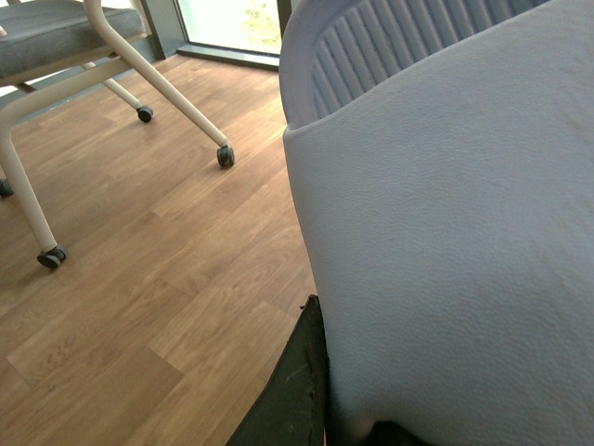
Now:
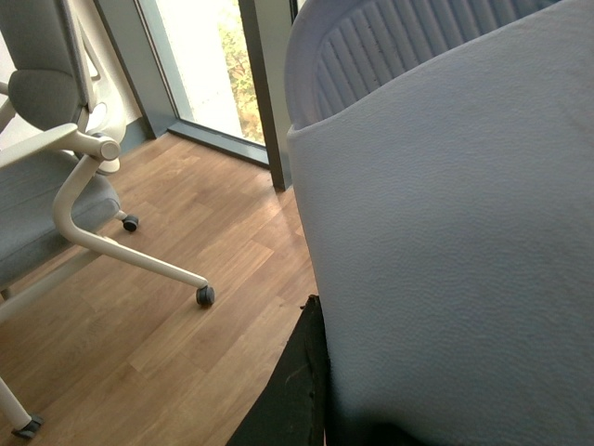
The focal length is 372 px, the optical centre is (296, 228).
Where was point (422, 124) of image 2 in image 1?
moved
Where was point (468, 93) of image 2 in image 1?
moved
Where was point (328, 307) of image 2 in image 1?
on the gripper
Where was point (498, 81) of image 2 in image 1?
moved
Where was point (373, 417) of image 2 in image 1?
on the gripper
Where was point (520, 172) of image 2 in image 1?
moved
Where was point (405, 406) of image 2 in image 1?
on the gripper
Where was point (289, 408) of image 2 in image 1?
on the gripper
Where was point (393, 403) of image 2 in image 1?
on the gripper
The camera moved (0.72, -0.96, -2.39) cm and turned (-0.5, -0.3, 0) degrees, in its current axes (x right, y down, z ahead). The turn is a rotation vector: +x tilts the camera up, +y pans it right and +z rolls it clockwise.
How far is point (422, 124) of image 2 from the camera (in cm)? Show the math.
Match in image 1: it moved, so can't triangulate
Estimated depth: about 6.9 cm
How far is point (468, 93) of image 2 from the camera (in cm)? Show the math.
Match in image 1: it moved, so can't triangulate
Estimated depth: about 6.6 cm
